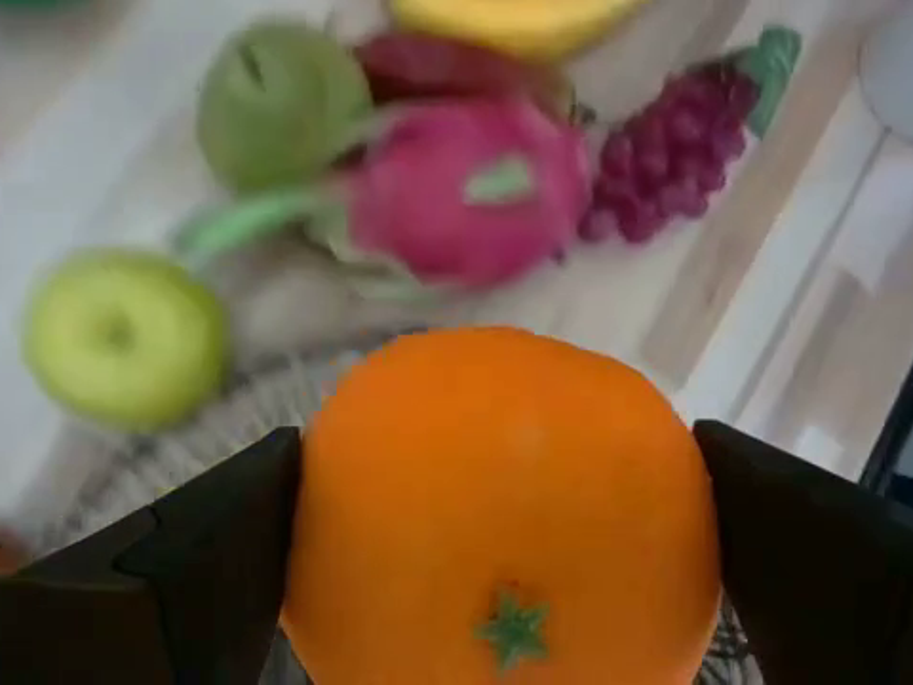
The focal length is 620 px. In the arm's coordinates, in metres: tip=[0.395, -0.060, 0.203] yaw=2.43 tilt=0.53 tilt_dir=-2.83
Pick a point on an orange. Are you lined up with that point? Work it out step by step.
Orange: at (506, 562)
Spot straight below the gripper: (490, 456)
Gap right in the image: about -0.008 m (measured in the arm's xy plane; from this camera angle, the point appears right of the landing spot)
Gap up in the image: about -0.012 m
Image right, in the arm's axes = (cos(yaw), sin(yaw)) = (cos(2.43), sin(2.43)) = (-0.757, 0.653)
Image up, in the arm's axes = (-sin(yaw), cos(yaw)) = (-0.653, -0.757)
Move = gap right * image right + gap up * image up = -0.008 * (-0.757, 0.653) + (-0.012) * (-0.653, -0.757) = (0.014, 0.004) m
New position = tip + move = (0.395, -0.060) + (0.014, 0.004) = (0.409, -0.056) m
Distance to move = sqrt(0.014^2 + 0.004^2) = 0.015 m
Lined up (within 0.02 m)? 0.015 < 0.02, so yes
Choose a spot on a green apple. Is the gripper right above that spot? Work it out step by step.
Green apple: at (126, 349)
Spot straight below the gripper: (490, 456)
Gap right in the image: about -0.086 m
Gap up in the image: about 0.030 m
Image right, in the arm's axes = (cos(yaw), sin(yaw)) = (cos(2.43), sin(2.43)) = (-0.757, 0.653)
Image up, in the arm's axes = (-sin(yaw), cos(yaw)) = (-0.653, -0.757)
Move = gap right * image right + gap up * image up = -0.086 * (-0.757, 0.653) + 0.030 * (-0.653, -0.757) = (0.046, -0.079) m
New position = tip + move = (0.395, -0.060) + (0.046, -0.079) = (0.441, -0.139) m
Distance to move = sqrt(0.046^2 + (-0.079)^2) = 0.091 m
Lined up (within 0.02 m)? 0.091 >= 0.02, so no
